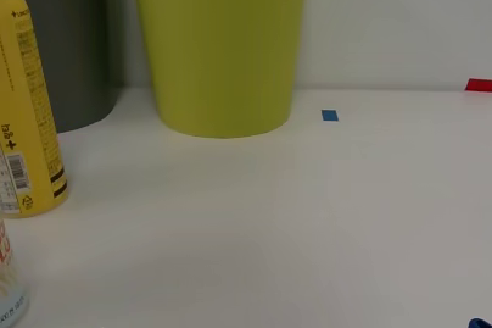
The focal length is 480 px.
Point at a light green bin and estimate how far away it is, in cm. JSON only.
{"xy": [219, 5], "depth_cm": 44.8}
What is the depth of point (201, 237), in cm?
36.7
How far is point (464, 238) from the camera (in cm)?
37.9
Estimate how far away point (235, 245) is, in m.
0.360
